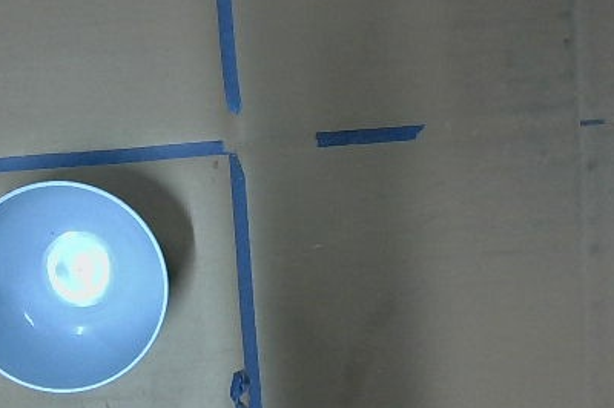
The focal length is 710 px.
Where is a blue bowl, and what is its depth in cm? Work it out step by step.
Position in the image: (62, 281)
Opposite edges: (61, 181), (61, 391)
Span in pixels = 391 − 181 = 210 px
Physical span ≈ 13.6 cm
Distance from the camera = focal length × physical span ÷ span in pixels = 710 × 13.6 ÷ 210 = 46.0 cm
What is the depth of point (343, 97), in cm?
48.8
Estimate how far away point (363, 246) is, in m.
0.496
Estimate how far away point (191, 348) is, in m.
0.506
